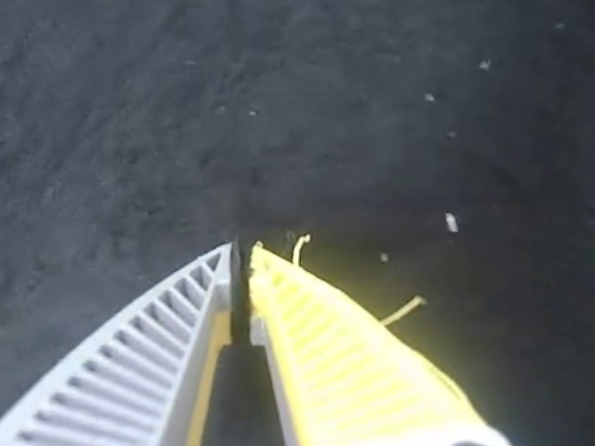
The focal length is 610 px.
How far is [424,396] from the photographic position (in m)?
0.088

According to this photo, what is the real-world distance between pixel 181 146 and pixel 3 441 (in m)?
0.074

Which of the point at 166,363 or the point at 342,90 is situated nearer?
the point at 166,363

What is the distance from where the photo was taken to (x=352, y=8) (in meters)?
0.139

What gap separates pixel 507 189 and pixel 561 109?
22mm

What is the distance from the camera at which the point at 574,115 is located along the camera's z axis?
14.0 centimetres

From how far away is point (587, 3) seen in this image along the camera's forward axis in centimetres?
14.0

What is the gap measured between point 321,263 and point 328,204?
0.53 inches

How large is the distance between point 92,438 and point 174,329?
1.06 inches

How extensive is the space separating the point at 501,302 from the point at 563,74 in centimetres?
5.4

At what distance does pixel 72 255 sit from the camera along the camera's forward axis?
13.8cm

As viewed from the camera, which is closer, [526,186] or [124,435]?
[124,435]

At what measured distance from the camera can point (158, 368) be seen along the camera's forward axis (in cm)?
9.7

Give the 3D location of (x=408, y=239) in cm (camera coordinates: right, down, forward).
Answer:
(2.5, 0.4, 13.9)

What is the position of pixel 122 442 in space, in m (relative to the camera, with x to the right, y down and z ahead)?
(-0.023, 0.029, 0.083)

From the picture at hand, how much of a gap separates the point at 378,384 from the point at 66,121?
9.2 cm

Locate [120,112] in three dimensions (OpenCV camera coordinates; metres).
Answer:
(-0.040, -0.025, 0.138)

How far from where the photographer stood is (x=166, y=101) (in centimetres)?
13.9

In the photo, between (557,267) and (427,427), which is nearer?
(427,427)

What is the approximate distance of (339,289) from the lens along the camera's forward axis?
0.139 meters

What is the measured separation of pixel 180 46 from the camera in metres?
0.139
